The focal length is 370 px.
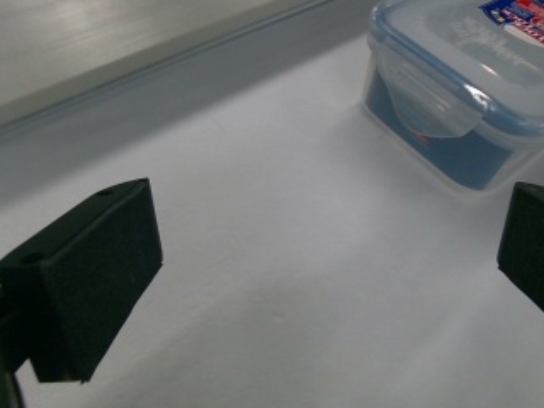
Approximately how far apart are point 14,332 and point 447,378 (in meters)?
0.123

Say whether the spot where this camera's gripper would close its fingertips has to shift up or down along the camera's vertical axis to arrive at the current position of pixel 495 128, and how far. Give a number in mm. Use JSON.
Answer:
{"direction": "up", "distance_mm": 29}

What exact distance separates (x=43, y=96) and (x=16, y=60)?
2.8 centimetres

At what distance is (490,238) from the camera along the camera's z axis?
0.496 feet

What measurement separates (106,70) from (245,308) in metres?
0.135

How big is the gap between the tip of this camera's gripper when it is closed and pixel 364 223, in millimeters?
50

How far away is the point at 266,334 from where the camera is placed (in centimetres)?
13.0

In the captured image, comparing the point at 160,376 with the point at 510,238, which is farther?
the point at 160,376

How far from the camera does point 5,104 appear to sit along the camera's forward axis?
17.1 centimetres

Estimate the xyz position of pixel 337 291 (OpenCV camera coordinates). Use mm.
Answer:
(25, 33, 139)

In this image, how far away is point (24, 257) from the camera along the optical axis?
64mm

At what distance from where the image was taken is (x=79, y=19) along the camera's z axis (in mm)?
206

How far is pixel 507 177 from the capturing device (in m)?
0.162

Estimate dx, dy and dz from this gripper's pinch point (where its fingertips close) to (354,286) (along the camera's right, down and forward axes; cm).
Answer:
(1.2, 3.0, 2.9)

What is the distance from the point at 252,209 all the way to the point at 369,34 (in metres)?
0.090

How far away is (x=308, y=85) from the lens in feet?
0.666

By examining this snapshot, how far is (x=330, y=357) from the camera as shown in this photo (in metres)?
0.126

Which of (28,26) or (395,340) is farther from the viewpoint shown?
(28,26)

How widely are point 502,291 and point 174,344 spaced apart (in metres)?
0.125

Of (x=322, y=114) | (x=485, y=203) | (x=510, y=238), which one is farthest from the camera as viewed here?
(x=322, y=114)

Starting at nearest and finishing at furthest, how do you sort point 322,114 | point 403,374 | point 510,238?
point 510,238, point 403,374, point 322,114

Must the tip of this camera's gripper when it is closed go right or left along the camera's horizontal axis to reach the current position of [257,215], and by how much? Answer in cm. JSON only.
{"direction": "left", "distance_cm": 2.6}

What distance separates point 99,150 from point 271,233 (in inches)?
3.52

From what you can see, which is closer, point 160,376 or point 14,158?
point 160,376

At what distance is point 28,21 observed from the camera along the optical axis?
8.03 inches

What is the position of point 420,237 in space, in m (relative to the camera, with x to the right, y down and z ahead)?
(0.063, 0.014, 0.152)

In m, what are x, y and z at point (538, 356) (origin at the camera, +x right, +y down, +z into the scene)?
(0.096, 0.055, 0.125)
